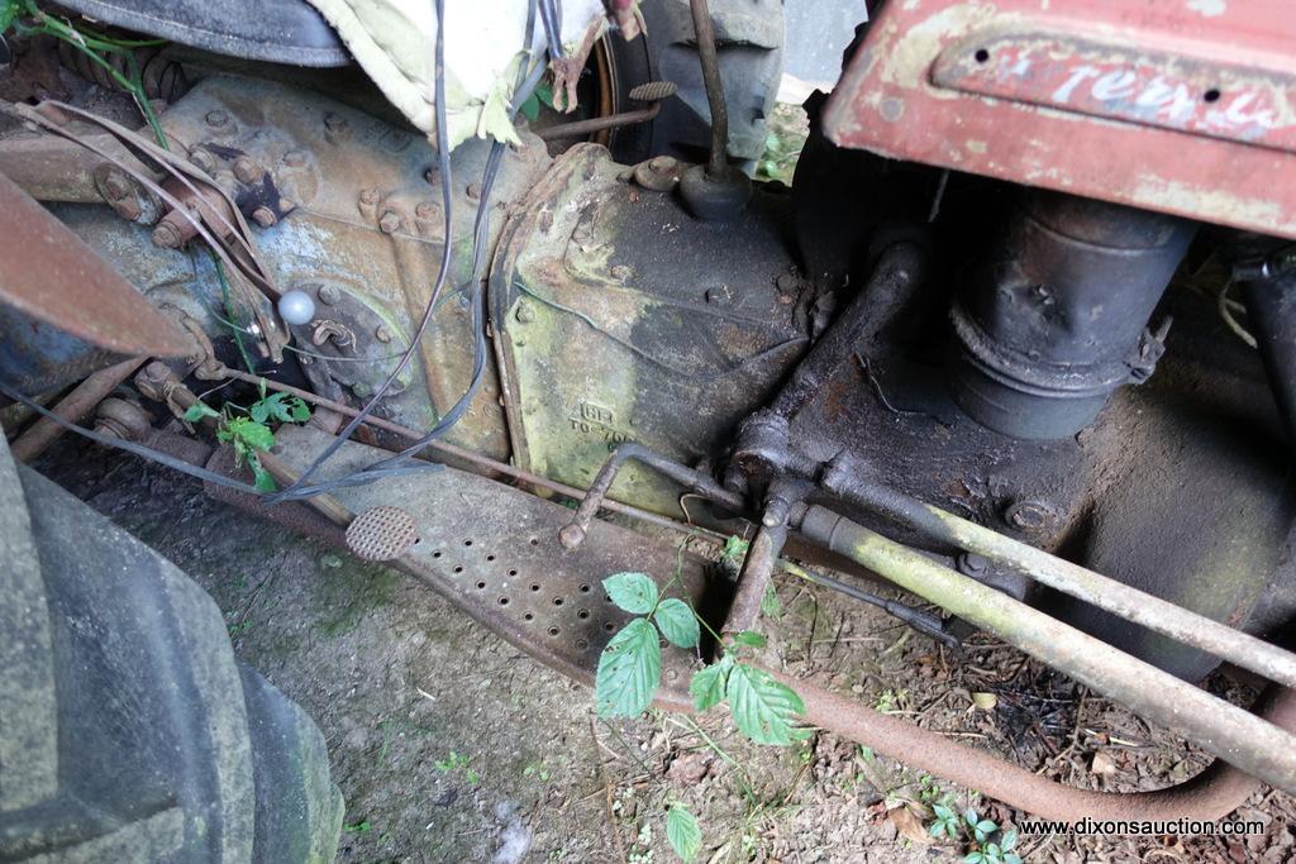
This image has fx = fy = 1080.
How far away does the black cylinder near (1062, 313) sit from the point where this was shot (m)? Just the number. 0.921
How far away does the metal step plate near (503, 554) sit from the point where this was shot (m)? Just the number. 1.255
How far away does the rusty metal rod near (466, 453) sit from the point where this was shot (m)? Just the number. 1.354
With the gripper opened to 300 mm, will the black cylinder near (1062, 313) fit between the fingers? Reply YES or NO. YES
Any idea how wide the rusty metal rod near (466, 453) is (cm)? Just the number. 1.4
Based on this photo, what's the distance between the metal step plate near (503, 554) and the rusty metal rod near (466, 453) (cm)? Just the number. 16.4
